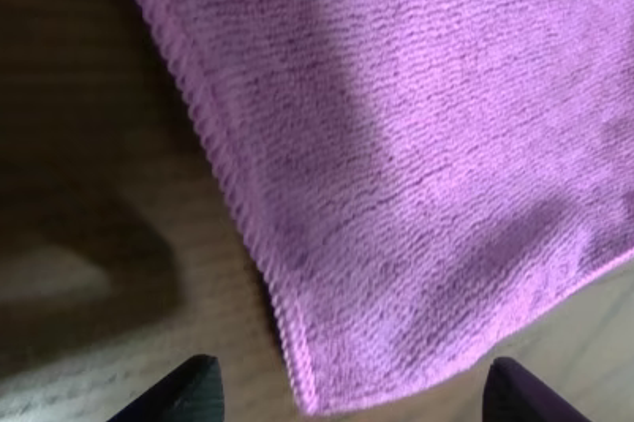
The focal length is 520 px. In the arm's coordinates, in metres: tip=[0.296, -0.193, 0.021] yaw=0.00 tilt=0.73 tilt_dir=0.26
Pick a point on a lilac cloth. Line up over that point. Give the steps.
Lilac cloth: pixel (497, 92)
Where the gripper would land: (288, 343)
Error right in the picture ≈ 0.080 m
Error up in the picture ≈ 0.048 m
Picture right, in the arm's axes = (cos(yaw), sin(yaw)) = (cos(0.00), sin(0.00)) = (1.000, 0.000)
Picture up, in the arm's axes = (-sin(yaw), cos(yaw)) = (0.000, 1.000)
Move = error right × picture right + error up × picture up = 0.080 × (1.000, 0.000) + 0.048 × (0.000, 1.000) = (0.080, 0.048) m
Goal = tip + move = (0.296, -0.193) + (0.080, 0.048) = (0.376, -0.145) m
Length of the move = √(0.080² + 0.048²) = 0.093 m
Already lined up (within 0.02 m)? 0.093 ≥ 0.02, so no
